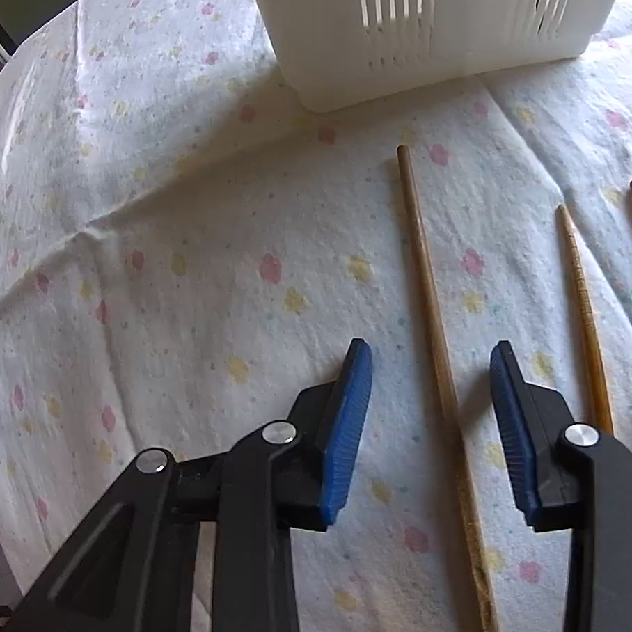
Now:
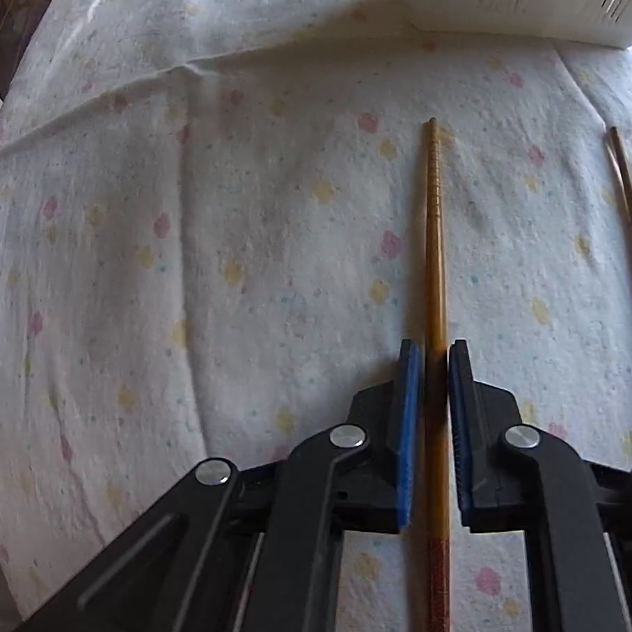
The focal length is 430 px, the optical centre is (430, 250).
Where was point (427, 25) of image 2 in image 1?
[321, 108]
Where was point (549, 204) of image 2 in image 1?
[495, 324]
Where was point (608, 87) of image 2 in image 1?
[559, 126]
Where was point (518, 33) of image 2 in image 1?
[436, 82]
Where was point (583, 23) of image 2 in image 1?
[515, 47]
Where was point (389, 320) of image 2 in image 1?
hidden
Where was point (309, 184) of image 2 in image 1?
[223, 359]
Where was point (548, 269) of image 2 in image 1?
hidden
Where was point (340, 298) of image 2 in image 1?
hidden
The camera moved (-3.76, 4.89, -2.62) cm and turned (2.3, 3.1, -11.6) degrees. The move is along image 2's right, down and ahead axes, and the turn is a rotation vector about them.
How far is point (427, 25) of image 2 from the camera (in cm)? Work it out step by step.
In image 1: (321, 108)
Lens distortion: too large to triangulate
Depth by eye ≈ 18.2 cm
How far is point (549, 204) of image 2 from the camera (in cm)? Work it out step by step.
In image 1: (495, 324)
Lens distortion: small
Corrected for the turn = (495, 324) rotated by (-2.3, -3.1, 11.6) degrees = (454, 351)
Shift in y = 351 - 204 = 147 px
Pixels from centre = 351 - 250 = 101 px
Depth = (focal length × move down - pixels from centre × move ahead) / shift = (430 × 4.89 - 101 × (-2.62)) / 147 = (2102.7 - (-264.62)) / 147 = 2367.32 / 147 = 16.1 cm
